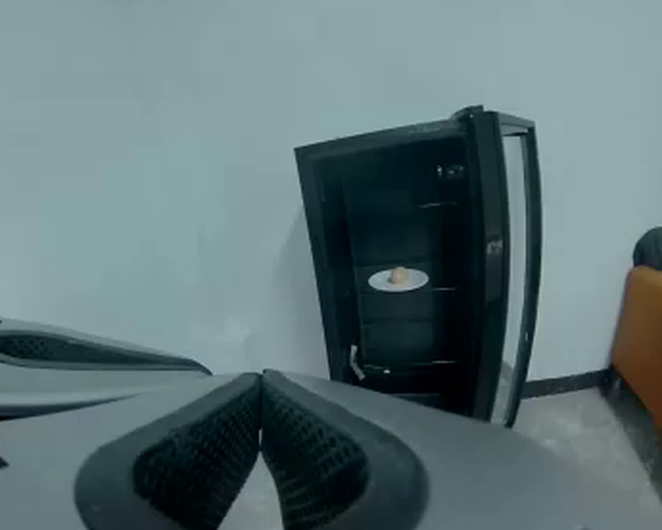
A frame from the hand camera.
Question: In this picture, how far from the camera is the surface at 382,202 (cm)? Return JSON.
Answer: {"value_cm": 88.2}

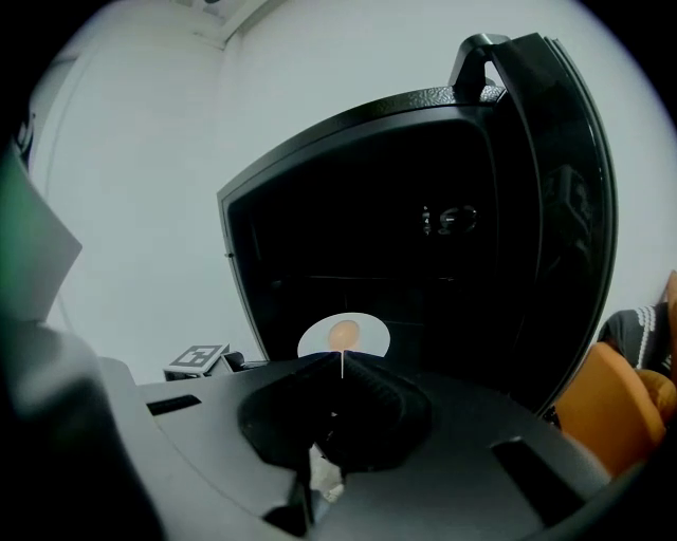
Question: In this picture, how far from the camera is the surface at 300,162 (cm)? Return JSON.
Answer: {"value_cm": 14.1}

